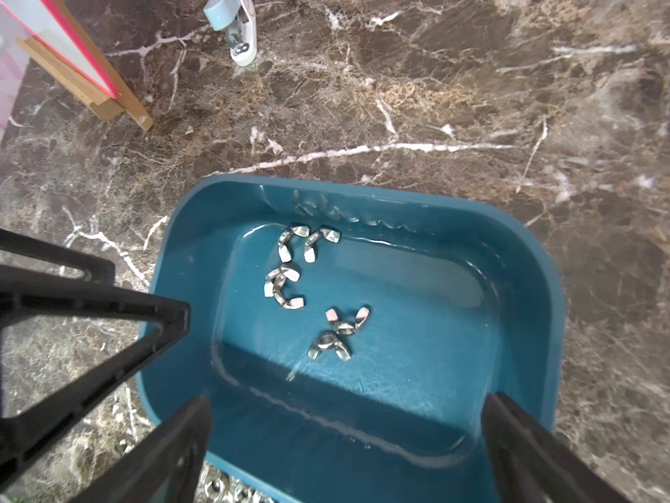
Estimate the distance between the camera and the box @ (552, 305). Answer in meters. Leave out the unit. 0.123
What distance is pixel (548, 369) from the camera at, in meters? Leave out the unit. 0.121
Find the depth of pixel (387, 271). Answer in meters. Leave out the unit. 0.213
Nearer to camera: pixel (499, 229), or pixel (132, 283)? pixel (499, 229)
